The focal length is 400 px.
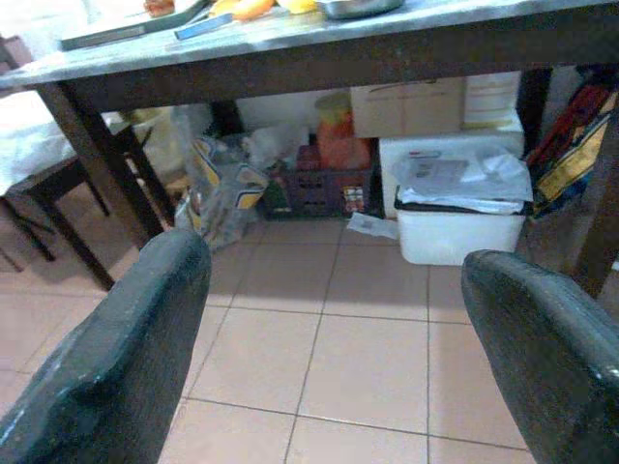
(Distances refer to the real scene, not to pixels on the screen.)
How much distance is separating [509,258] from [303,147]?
46.71 inches

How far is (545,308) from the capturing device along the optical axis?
71 mm

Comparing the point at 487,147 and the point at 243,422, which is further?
the point at 487,147

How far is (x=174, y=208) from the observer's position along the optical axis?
1.417 metres

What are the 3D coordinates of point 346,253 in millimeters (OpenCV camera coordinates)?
(99, 71, 1168)

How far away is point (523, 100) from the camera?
110.5cm

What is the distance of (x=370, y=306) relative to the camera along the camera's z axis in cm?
100.2

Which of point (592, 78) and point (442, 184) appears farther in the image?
point (592, 78)

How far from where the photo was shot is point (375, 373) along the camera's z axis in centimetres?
86.9

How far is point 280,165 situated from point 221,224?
0.877 feet

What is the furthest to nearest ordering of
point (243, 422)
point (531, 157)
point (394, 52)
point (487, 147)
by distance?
1. point (531, 157)
2. point (487, 147)
3. point (243, 422)
4. point (394, 52)

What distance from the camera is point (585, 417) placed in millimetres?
60

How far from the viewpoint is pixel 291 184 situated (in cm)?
126.4

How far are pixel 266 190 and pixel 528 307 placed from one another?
1.253m

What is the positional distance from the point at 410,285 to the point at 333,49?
2.144ft

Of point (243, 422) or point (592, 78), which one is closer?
point (243, 422)

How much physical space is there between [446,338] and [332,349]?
264mm

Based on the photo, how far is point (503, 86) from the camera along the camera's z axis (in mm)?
963

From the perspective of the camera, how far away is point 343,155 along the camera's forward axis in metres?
1.176

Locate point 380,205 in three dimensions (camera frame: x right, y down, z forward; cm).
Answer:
(21.4, -7.7, 125.0)

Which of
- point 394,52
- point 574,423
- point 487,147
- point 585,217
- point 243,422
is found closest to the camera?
point 574,423

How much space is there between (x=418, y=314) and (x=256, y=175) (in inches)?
24.54

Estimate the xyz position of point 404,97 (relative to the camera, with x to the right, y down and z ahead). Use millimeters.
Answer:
(235, -341, 1008)
